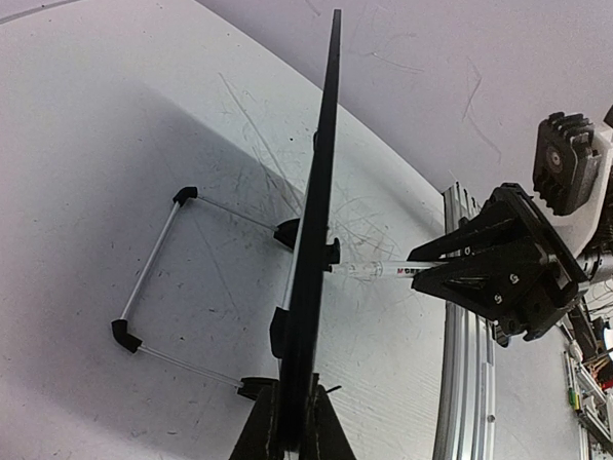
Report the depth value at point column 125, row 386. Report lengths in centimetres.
19.6 centimetres
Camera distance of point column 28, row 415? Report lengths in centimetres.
14.6 centimetres
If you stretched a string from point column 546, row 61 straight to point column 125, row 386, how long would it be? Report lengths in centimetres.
72.5 centimetres
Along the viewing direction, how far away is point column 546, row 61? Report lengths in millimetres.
463 millimetres
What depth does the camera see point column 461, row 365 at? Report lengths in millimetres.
397 millimetres
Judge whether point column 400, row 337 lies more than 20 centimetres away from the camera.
yes
